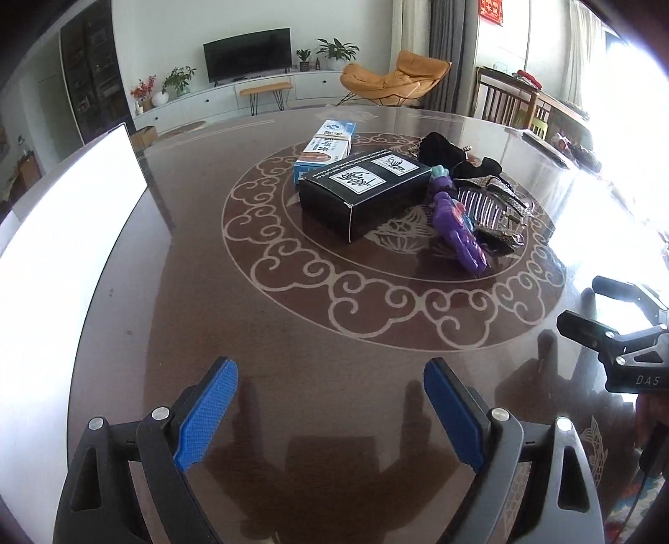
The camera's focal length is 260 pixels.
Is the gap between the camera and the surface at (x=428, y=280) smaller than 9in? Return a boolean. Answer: True
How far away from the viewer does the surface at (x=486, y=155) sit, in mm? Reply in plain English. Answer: The surface at (x=486, y=155) is at a depth of 310mm.
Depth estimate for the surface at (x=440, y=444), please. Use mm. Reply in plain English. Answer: The distance between the lens and the surface at (x=440, y=444) is 102mm.
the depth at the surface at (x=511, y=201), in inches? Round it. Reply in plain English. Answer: The surface at (x=511, y=201) sits 6in from the camera.
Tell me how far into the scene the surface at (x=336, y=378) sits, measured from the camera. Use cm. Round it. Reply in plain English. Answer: The surface at (x=336, y=378) appears at a camera distance of 13cm.
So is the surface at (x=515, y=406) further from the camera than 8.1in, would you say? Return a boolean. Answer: False
